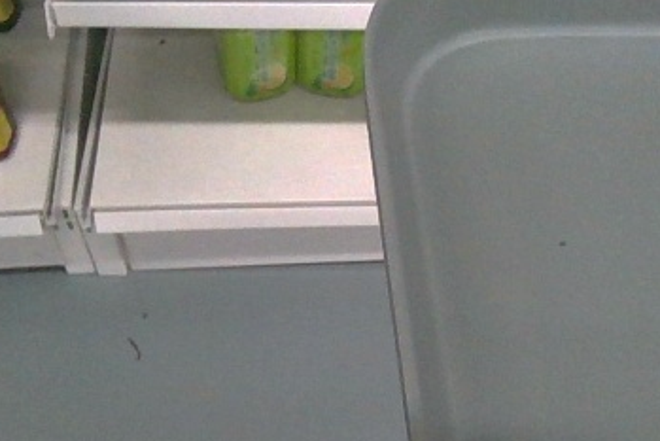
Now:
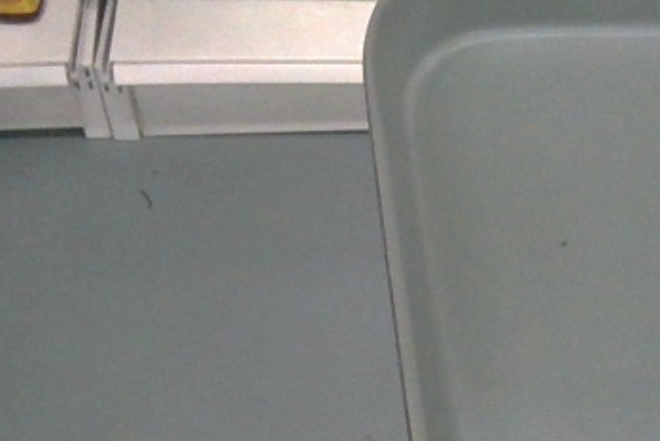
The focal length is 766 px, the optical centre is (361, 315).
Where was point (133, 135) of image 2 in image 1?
[119, 270]
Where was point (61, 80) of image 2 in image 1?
[35, 229]
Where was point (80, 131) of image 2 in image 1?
[60, 268]
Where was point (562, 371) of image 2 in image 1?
moved
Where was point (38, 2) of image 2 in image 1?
[9, 139]
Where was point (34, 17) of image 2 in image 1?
[5, 156]
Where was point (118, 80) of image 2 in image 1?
[99, 228]
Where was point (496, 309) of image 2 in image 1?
moved
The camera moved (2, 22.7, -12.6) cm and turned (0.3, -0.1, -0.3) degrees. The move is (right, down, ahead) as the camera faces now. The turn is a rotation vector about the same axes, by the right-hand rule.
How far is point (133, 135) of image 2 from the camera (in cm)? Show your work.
Same point in image 1: (119, 270)
Lens distortion: small
With the camera's turn undone = (119, 270) rotated by (-0.3, 0.1, 0.3) degrees = (121, 273)
Shift in y = 273 - 135 = 138 px
Pixels from centre = 273 - 315 = -42 px
Depth = (focal length * move down - pixels from centre * move ahead) / shift = (766 * 22.7 - (-42) * (-12.6)) / 138 = (17388.2 - 529.2) / 138 = 16859 / 138 = 122.2 cm
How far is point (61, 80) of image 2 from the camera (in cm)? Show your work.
Same point in image 1: (35, 229)
Lens distortion: small
With the camera's turn undone = (35, 229) rotated by (-0.3, 0.1, 0.3) degrees = (37, 231)
Shift in y = 231 - 80 = 151 px
Pixels from centre = 231 - 315 = -84 px
Depth = (focal length * move down - pixels from centre * move ahead) / shift = (766 * 22.7 - (-84) * (-12.6)) / 151 = (17388.2 - 1058.4) / 151 = 16329.8 / 151 = 108.1 cm
